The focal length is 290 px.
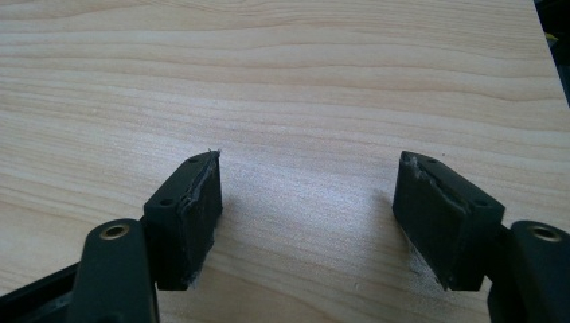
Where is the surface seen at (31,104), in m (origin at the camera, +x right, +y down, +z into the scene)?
(-0.112, -0.025, 0.129)

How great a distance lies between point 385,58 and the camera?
0.464 ft

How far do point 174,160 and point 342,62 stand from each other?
89 mm

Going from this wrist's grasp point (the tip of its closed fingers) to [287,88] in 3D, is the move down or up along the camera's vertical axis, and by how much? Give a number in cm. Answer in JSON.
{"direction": "up", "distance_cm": 4.0}

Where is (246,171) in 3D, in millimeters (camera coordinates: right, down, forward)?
(-14, 4, 112)

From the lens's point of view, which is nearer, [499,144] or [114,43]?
[499,144]

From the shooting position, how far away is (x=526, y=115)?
0.410 ft

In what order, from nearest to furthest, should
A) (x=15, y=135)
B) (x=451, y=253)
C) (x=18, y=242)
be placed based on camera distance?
(x=451, y=253) < (x=18, y=242) < (x=15, y=135)

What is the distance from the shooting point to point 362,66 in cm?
13.9

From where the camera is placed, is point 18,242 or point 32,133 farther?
point 32,133

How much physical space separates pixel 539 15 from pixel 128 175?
233mm

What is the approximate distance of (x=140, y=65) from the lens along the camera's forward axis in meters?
0.140

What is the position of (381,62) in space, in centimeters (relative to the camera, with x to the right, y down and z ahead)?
(4.6, -4.7, 14.0)

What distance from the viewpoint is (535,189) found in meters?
0.108

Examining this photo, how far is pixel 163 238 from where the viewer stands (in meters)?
0.064

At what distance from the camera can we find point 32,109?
12.7cm

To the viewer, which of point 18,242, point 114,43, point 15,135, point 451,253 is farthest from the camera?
point 114,43

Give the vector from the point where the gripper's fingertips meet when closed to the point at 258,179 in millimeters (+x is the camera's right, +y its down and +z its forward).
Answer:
(-19, 0, -2)

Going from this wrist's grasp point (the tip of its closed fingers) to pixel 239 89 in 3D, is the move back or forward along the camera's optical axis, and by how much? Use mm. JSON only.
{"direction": "forward", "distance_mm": 20}

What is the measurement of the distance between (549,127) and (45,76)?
226 mm

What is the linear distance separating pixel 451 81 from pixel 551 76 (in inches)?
1.89

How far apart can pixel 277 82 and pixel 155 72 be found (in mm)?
58

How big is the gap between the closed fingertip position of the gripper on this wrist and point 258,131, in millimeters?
29

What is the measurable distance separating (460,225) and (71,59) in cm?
17.4

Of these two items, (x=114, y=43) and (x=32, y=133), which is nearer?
(x=32, y=133)

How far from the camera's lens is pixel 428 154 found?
0.116 meters

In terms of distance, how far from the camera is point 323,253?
0.097m
